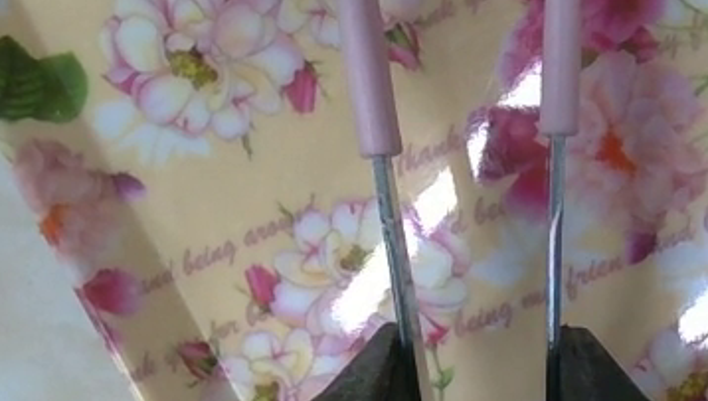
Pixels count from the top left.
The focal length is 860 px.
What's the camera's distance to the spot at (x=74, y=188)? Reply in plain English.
The camera is separated from the spot at (x=74, y=188) by 7.1 inches.
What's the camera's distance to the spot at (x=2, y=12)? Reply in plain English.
The camera is separated from the spot at (x=2, y=12) by 7.2 inches.
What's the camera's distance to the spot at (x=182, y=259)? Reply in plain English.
The camera is separated from the spot at (x=182, y=259) by 7.2 inches.
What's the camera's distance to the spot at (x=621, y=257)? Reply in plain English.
The camera is separated from the spot at (x=621, y=257) by 6.2 inches.
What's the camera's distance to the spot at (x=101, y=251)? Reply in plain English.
The camera is separated from the spot at (x=101, y=251) by 7.1 inches.
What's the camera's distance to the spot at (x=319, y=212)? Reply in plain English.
The camera is separated from the spot at (x=319, y=212) by 6.8 inches.
